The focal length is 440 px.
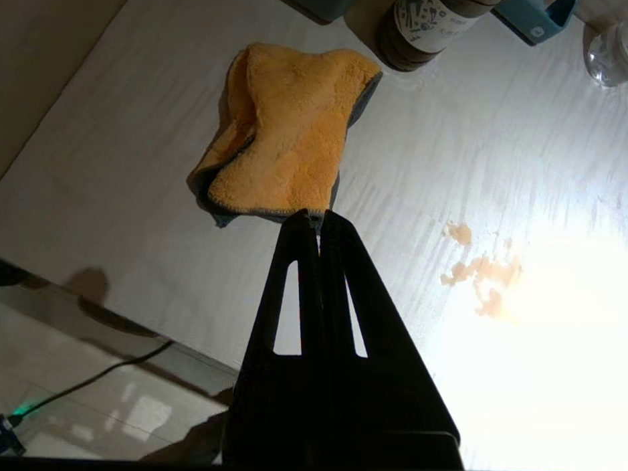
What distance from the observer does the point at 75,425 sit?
0.880 m

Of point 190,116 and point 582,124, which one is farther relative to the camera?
point 582,124

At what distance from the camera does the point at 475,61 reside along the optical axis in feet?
1.579

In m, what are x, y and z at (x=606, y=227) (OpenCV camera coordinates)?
(0.324, -0.008, 0.512)

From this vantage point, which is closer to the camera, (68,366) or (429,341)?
(429,341)

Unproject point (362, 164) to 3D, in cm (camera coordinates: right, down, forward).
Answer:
(4.3, -6.5, 40.7)

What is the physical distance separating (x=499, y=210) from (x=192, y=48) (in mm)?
333

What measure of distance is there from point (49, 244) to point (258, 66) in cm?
20.6

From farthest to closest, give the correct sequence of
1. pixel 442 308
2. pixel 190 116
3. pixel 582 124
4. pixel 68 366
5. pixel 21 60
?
pixel 68 366 → pixel 582 124 → pixel 442 308 → pixel 190 116 → pixel 21 60

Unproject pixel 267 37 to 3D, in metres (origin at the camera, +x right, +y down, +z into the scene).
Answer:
(-0.043, -0.179, 0.394)

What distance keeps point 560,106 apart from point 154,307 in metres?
0.487

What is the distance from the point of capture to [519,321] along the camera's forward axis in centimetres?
44.6

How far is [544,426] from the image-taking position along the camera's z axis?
438mm

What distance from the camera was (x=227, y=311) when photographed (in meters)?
0.342

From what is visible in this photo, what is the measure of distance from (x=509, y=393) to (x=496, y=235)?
152 mm

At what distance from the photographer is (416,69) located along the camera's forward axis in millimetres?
451

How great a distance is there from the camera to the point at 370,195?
405 mm

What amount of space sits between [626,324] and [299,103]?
43.6 centimetres

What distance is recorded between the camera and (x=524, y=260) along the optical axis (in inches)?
18.15

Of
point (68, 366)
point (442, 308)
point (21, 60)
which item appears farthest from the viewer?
point (68, 366)

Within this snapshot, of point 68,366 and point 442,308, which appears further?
point 68,366

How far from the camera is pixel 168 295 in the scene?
0.327 m
